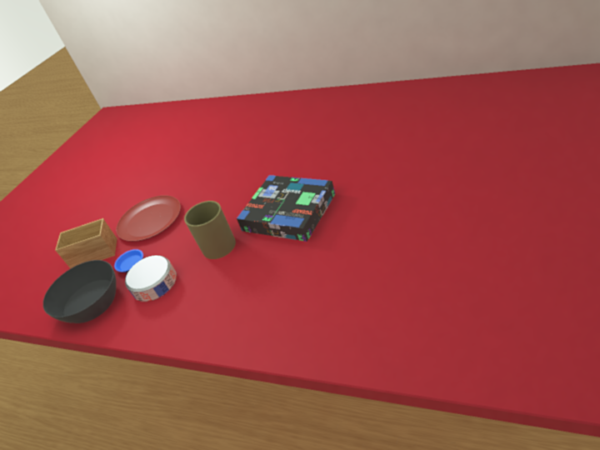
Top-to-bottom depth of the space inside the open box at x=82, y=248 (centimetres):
5.6 cm
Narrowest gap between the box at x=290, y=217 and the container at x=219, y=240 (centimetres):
1.9 cm
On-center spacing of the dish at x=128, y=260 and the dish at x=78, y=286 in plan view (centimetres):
10.2 cm
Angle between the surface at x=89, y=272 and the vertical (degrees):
24°
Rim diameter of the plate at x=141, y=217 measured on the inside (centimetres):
14.2 cm
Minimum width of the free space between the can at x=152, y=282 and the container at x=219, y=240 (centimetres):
5.8 cm
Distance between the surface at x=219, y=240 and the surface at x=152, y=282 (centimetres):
13.5 cm
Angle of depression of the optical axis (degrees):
40°
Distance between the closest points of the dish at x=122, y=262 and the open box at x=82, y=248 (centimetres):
2.9 cm
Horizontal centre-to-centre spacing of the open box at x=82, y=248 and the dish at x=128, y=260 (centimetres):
11.0 cm
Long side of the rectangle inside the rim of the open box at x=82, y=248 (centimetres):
8.8 cm
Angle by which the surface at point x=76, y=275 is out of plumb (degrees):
20°
